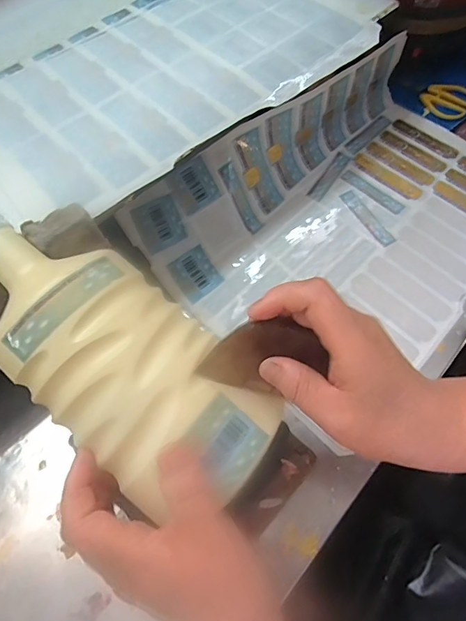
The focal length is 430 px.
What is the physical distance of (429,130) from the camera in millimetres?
512

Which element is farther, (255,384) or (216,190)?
(216,190)

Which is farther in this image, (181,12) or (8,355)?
(181,12)

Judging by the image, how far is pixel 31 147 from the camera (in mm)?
383

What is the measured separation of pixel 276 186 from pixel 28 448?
1.151ft

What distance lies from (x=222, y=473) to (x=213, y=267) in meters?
0.236

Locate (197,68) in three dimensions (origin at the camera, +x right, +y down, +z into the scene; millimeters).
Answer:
(-34, -240, 406)

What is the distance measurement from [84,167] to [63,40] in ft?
0.642

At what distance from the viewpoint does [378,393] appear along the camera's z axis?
237mm

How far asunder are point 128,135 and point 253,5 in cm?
22.3

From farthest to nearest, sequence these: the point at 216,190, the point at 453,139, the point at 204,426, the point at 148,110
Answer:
the point at 453,139, the point at 216,190, the point at 148,110, the point at 204,426

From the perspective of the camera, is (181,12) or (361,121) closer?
(181,12)

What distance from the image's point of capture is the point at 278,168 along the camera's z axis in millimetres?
475

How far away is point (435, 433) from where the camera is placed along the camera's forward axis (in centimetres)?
24.4

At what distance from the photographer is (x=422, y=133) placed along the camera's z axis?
514mm

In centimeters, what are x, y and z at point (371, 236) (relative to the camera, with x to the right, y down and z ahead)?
(15.5, -8.4, 45.5)

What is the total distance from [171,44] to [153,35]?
29 mm

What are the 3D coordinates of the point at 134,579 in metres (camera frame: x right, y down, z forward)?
(-0.049, 0.139, 0.252)

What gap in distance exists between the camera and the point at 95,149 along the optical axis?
375 millimetres

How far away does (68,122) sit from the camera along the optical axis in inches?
15.41

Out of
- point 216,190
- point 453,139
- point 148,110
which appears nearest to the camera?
point 148,110

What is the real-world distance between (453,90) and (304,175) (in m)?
0.249

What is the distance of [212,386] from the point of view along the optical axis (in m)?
0.279
